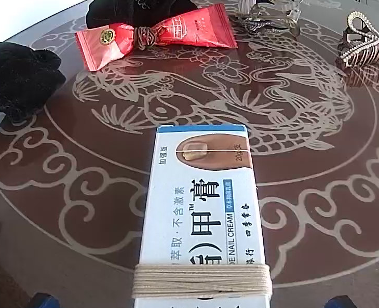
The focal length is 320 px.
Work out how far the spot at pixel (280,173) is from the camera's viewpoint. I need it in mm.
Answer: Approx. 157 mm.
Work out which of the nail-cream box seen at (202,307) and the spot at pixel (286,46) is closer to the camera.
Answer: The nail-cream box seen at (202,307).
200 mm — is the spot at pixel (314,299) closer than that to the camera?
Answer: Yes.
Estimate the distance from the camera to the spot at pixel (139,198). I need it in mm.
Answer: Approx. 145 mm.
Compute the depth of the spot at pixel (318,148) in camera coordinates. I need it in mm.
Answer: Approx. 171 mm.
Say which is nearer to the lens: the spot at pixel (86,242) or the spot at pixel (378,13).
Answer: The spot at pixel (86,242).
Taking depth into account, what's the distance between the nail-cream box seen at (202,307) and the spot at pixel (314,299)? I need it in mm.
Answer: Approx. 54 mm.
